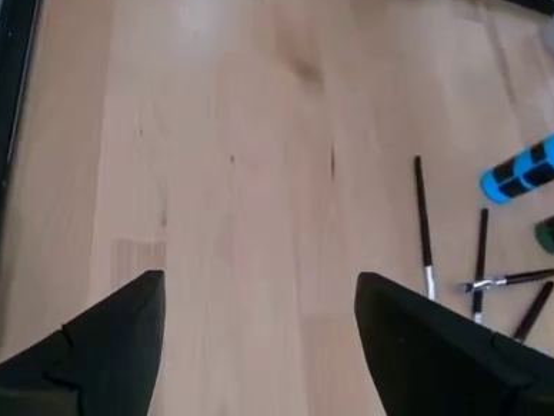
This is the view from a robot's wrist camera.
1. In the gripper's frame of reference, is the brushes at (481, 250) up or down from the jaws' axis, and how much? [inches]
Shift 4.5 in down.
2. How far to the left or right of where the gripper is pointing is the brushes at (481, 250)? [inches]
Roughly 8.3 in right.
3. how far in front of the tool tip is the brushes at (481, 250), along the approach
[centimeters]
The brushes at (481, 250) is 26.5 cm ahead.
